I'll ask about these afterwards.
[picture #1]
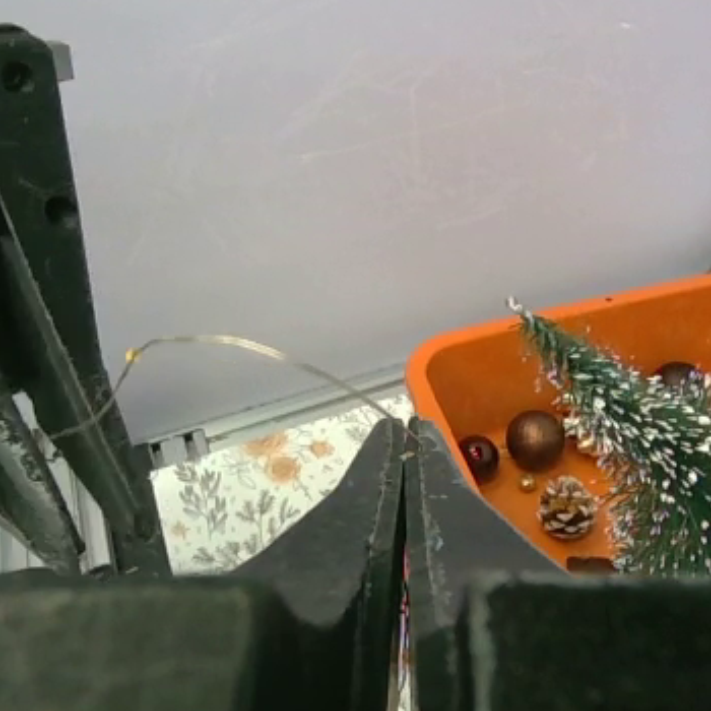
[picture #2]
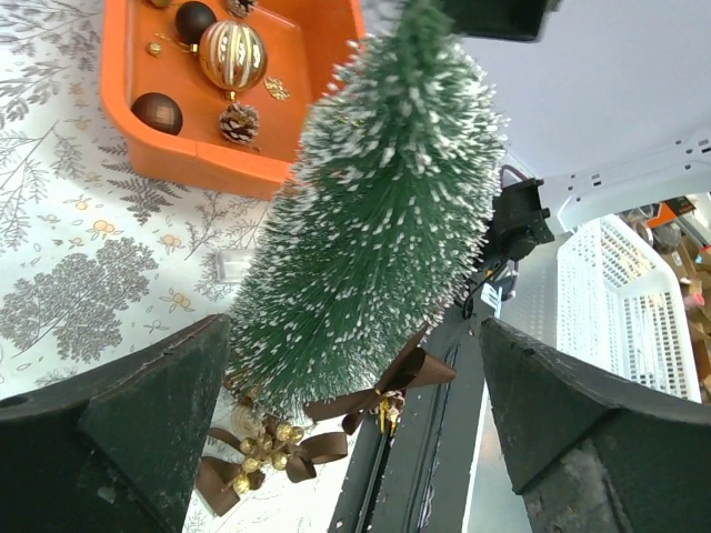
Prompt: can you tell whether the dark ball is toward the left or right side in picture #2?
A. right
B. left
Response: B

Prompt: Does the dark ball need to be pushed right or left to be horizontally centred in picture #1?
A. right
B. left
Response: B

